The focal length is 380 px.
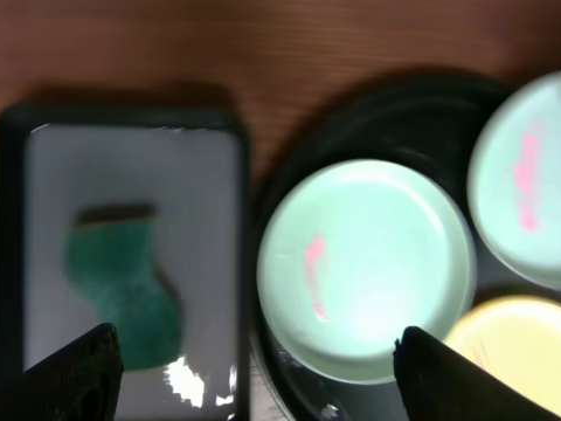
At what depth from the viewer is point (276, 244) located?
1.027 ft

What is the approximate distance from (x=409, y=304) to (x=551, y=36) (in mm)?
295

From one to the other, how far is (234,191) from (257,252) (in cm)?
5.5

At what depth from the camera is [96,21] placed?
304 millimetres

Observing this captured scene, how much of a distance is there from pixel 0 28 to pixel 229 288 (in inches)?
11.07

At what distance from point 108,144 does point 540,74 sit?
1.338ft

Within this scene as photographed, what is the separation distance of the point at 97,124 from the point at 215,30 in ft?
0.418

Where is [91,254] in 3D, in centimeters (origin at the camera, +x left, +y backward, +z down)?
(14.0, -27.2, 3.2)

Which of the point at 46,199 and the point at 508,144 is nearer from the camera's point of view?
the point at 46,199

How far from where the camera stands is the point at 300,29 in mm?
336

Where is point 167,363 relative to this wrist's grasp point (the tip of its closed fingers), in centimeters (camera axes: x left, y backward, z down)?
(7.9, -18.7, 8.2)

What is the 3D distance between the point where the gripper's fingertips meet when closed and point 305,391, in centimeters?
26.8

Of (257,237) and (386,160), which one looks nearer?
(257,237)

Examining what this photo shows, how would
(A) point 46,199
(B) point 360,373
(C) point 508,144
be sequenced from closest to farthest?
(A) point 46,199, (B) point 360,373, (C) point 508,144

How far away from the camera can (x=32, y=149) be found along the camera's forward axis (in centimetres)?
29.2

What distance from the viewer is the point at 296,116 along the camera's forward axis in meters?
0.334

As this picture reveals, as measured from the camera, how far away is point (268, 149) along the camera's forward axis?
1.082 ft

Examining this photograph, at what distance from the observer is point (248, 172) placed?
12.59 inches

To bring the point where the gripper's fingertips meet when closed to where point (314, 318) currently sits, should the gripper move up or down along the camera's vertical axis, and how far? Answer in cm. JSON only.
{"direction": "down", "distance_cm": 5.9}

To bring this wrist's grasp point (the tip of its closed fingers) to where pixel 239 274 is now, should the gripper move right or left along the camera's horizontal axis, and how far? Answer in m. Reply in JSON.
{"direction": "left", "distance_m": 0.029}

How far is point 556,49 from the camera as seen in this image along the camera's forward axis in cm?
38.3

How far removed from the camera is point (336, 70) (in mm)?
342

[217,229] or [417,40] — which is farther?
[417,40]

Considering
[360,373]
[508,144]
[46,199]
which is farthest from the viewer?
[508,144]

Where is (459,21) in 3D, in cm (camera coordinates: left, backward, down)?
(-16.8, -36.4, -17.8)

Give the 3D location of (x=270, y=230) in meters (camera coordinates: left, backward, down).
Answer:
(0.008, -0.304, 0.016)

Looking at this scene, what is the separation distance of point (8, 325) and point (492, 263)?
0.417 m
